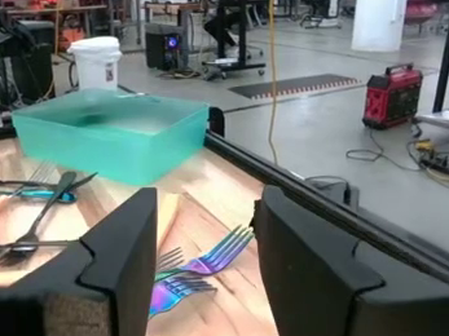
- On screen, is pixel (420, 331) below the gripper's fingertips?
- Yes.
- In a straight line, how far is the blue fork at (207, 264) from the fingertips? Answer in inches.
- The separation between the fingertips and the blue fork at (207, 264) measures 11.3 in.
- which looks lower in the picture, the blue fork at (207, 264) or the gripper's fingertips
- The blue fork at (207, 264) is lower in the picture.
